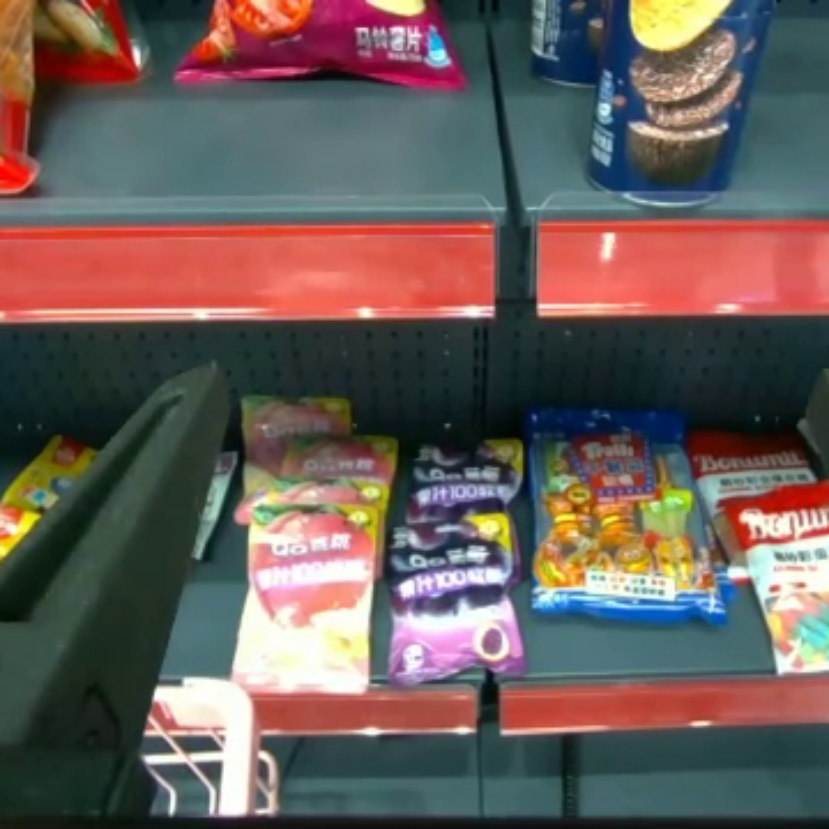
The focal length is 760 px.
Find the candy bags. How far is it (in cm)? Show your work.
Pixel: (447, 574)
Opposite edges: (387, 563), (516, 562)
Size in pixels = √((516 - 387)² + (563 - 562)²) = 129 px
Physical size ≈ 11.4 cm
Distance from the camera = focal length · physical size / size in pixels = 760 · 11.4 / 129 = 67.2 cm
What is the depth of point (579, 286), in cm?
32.1
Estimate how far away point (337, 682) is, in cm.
58.9
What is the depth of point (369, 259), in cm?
31.7
